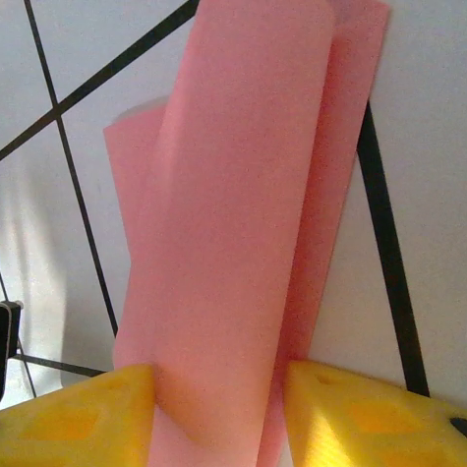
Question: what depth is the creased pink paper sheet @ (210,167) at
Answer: About 8.0 cm from the camera.

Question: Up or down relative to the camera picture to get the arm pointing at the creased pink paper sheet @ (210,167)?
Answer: Shift up, then it points at the creased pink paper sheet @ (210,167).

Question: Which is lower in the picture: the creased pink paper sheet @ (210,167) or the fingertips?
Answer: In the picture, the fingertips appear lower than the creased pink paper sheet @ (210,167).

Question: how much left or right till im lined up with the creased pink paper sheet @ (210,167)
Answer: Looks like 0.2 cm left.

